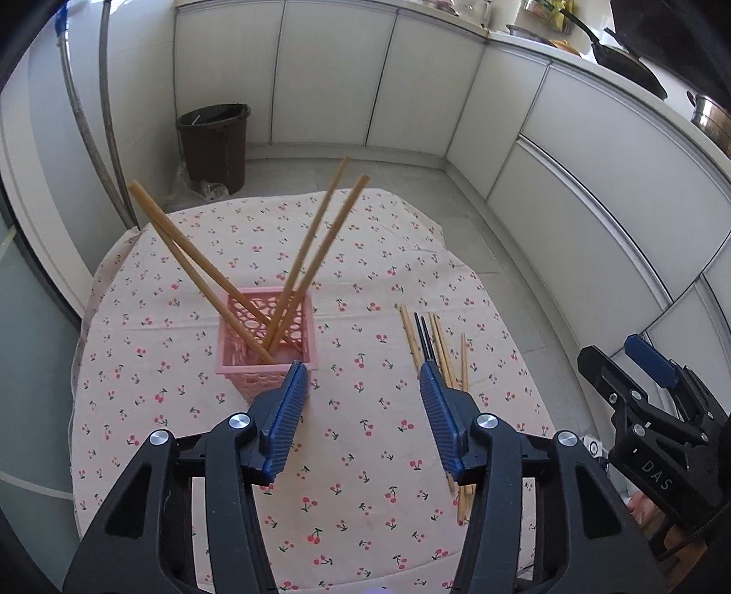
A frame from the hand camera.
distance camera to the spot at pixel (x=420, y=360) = 13 inches
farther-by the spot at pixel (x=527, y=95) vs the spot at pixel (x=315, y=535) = 18 inches
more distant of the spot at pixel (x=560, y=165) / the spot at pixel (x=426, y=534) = the spot at pixel (x=560, y=165)
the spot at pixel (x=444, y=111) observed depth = 40 inches
